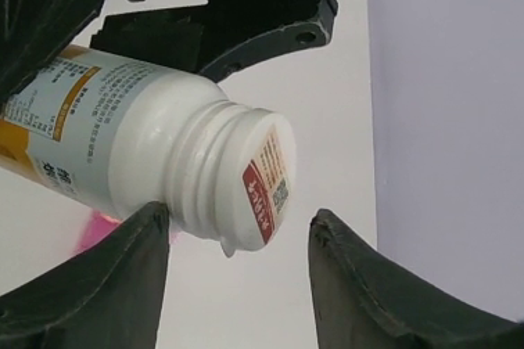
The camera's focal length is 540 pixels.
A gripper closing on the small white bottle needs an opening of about 4.4 centimeters.
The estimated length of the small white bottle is 9.0 centimeters.
